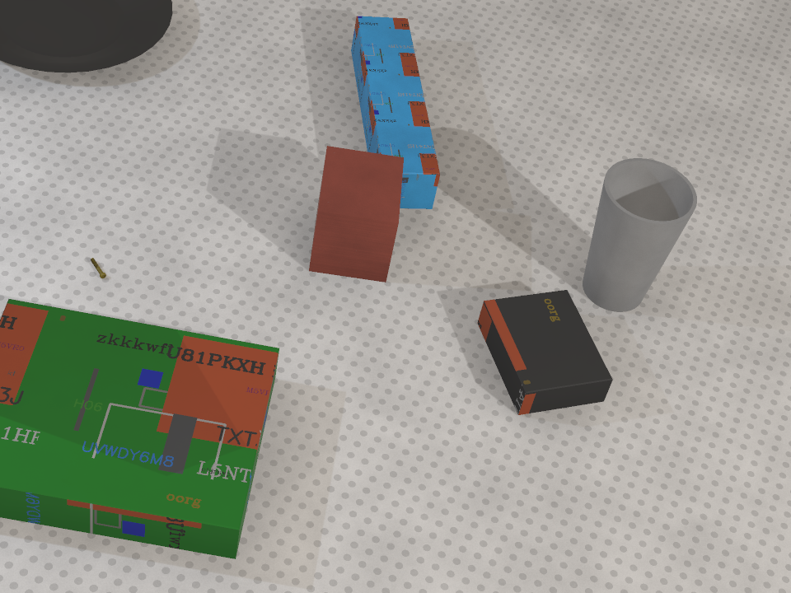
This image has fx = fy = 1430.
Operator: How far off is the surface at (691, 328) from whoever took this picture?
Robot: About 112.1 cm.
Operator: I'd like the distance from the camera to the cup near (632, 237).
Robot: Its depth is about 105.2 cm.
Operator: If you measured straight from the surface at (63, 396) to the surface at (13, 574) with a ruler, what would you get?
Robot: Estimated: 12.1 cm.
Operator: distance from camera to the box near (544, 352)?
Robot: Roughly 104.4 cm.
